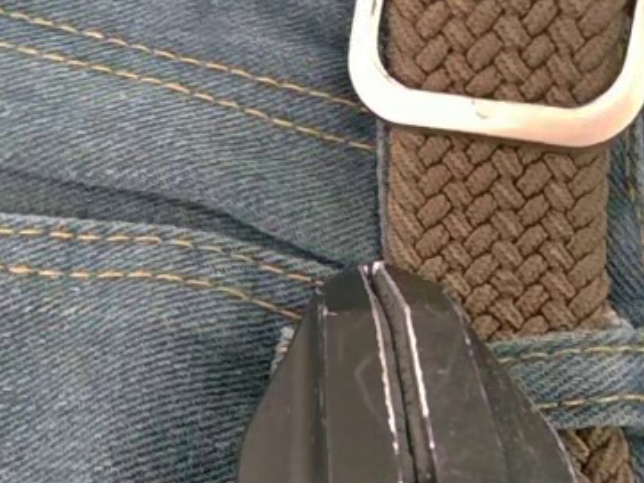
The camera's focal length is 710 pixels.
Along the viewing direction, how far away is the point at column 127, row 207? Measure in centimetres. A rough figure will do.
Maybe 10 centimetres.
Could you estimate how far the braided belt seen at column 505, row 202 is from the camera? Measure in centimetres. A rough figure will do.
It's roughly 9 centimetres from the lens.
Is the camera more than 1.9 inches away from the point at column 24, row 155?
Yes
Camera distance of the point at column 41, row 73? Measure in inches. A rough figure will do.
About 4 inches from the camera.
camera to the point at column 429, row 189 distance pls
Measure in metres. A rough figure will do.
About 0.10 metres.
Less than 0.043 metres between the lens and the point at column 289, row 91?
No
